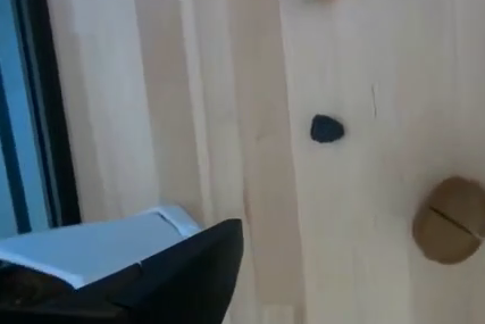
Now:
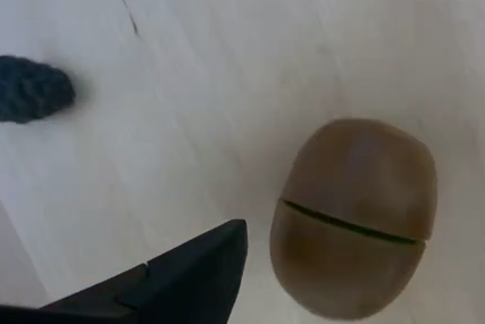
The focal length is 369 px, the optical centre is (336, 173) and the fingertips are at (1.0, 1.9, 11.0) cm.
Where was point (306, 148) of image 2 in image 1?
[441, 185]
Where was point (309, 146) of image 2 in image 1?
[443, 184]
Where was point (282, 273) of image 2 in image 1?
[418, 233]
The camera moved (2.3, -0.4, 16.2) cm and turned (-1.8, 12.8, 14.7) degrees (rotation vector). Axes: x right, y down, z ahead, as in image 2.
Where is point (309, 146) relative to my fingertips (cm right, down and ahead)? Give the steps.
In image 1: (443, 184)
Lens distortion: small
With the camera's turn undone = (443, 184) rotated by (1.8, -12.8, -14.7) degrees = (356, 156)
Shift in x = 356 - 309 = 47 px
Pixels from centre = 356 - 336 = 20 px
Depth = (focal length * move right - pixels from centre * move ahead) / shift = (369 * 2.3 - 20 * 16.2) / 47 = (848.7 - 324) / 47 = 524.7 / 47 = 11.2 cm
Right of the camera = (x - centre x) * depth / focal length = (309 - 336) * 11.2 / 369 = -0.8 cm
Down from the camera = (y - centre y) * depth / focal length = (146 - 173) * 11.2 / 369 = -0.8 cm
Offset = (right, down, depth) - fingertips = (-0.8, -0.8, 11.2) - (1.0, 1.9, 11.0) = (-1.8, -2.7, 0.2) cm
If I closed now, would that point be between the fingertips? no
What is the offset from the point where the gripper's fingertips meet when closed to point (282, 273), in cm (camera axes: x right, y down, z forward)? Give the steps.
In image 1: (418, 233)
Lens distortion: small
With the camera's turn undone = (418, 233) rotated by (1.8, -12.8, -14.7) degrees = (346, 208)
Shift in y = 208 - 273 = -65 px
Pixels from centre = 208 - 173 = 35 px
Depth = (focal length * move down - pixels from centre * move ahead) / shift = (369 * (-0.4) - 35 * 16.2) / (-65) = (-147.6 - 567) / (-65) = -714.6 / (-65) = 11.0 cm
Right of the camera = (x - centre x) * depth / focal length = (282 - 336) * 11.0 / 369 = -1.6 cm
Down from the camera = (y - centre y) * depth / focal length = (273 - 173) * 11.0 / 369 = 3.0 cm
Offset = (right, down, depth) - fingertips = (-1.6, 3.0, 11.0) - (1.0, 1.9, 11.0) = (-2.6, 1.1, 0.0) cm
If I closed now, would that point be between the fingertips? maybe
